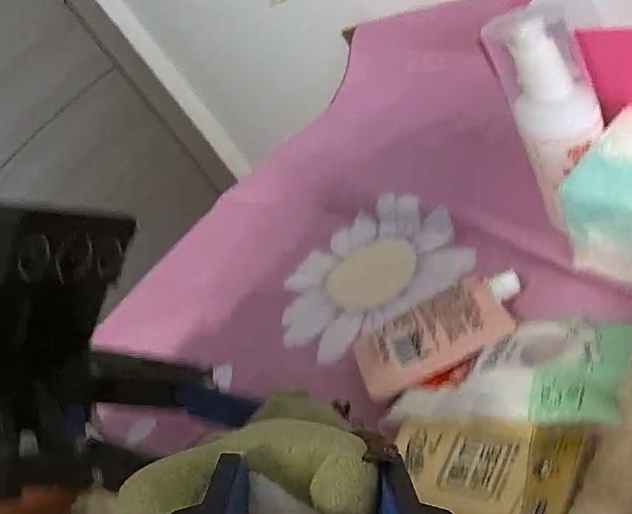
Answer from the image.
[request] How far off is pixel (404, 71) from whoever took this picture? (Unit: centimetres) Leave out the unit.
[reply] 58.5
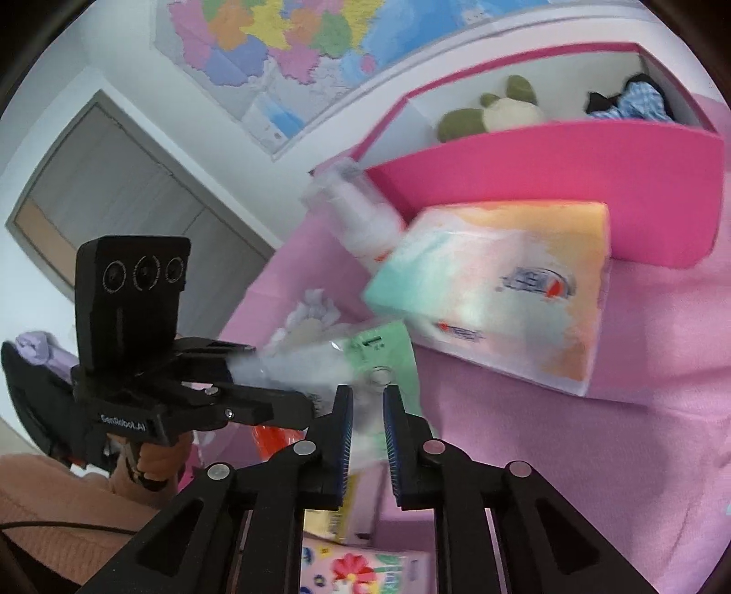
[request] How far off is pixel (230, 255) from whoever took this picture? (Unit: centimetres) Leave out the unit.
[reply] 131.9
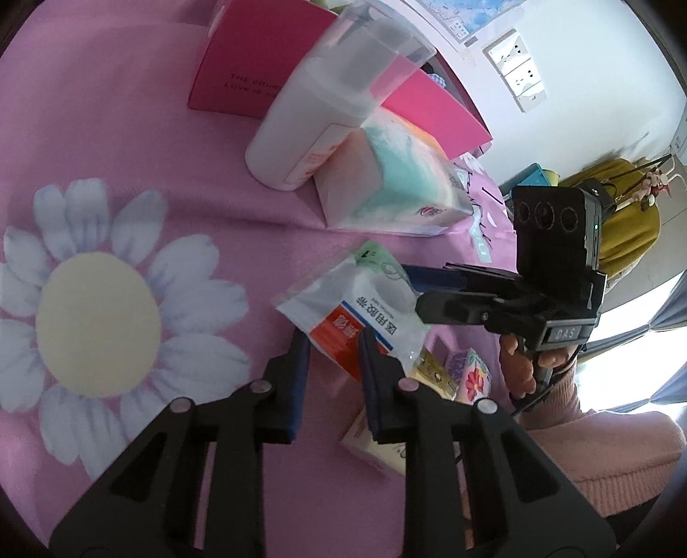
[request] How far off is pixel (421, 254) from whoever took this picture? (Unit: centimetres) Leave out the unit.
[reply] 21.7
